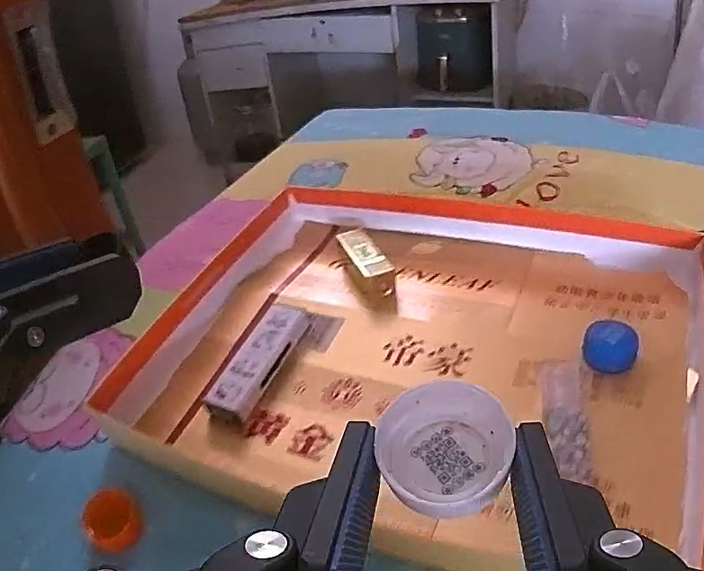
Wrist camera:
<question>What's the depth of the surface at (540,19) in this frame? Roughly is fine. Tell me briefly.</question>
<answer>182 centimeters or so.</answer>
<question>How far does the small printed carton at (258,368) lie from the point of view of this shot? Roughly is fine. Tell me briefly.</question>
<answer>29 centimeters or so.</answer>
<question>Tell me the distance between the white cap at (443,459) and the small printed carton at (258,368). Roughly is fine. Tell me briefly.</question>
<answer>Somewhere around 19 centimeters.</answer>
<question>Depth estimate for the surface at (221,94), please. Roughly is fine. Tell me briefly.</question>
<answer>Roughly 212 centimeters from the viewpoint.</answer>
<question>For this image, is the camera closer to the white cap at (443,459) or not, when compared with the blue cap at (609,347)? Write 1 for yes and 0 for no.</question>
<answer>1</answer>
